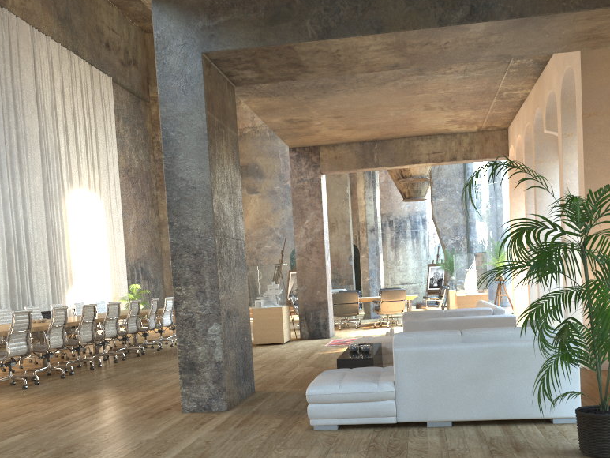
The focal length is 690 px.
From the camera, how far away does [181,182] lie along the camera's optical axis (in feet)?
21.4

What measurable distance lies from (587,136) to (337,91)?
385 cm

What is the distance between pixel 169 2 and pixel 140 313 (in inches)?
309

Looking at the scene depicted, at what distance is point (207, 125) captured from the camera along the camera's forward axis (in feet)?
21.4

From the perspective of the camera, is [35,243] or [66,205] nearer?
[35,243]

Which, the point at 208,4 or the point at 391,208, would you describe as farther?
the point at 391,208

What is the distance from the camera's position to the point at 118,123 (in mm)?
26017

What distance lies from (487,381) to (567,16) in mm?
3225

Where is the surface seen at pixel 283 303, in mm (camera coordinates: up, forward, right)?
(-3198, 29673, -917)

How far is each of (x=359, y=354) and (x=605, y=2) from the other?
387 centimetres

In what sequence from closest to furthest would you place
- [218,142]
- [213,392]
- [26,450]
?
1. [26,450]
2. [213,392]
3. [218,142]

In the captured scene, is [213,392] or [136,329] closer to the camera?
[213,392]

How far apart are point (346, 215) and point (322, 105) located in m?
10.1

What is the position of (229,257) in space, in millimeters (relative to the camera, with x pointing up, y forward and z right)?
(-279, 6852, -742)

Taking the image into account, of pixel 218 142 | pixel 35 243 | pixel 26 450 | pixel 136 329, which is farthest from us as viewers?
pixel 35 243

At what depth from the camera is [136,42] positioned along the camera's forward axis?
2860cm

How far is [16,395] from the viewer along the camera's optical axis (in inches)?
326

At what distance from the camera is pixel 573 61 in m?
8.07

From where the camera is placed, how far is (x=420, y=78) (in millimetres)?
9920

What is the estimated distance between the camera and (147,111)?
1142 inches

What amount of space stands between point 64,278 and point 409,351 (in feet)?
56.3

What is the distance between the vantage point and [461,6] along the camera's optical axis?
622 centimetres

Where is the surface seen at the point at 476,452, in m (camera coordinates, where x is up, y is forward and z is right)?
(-1.42, 4.27, 1.10)
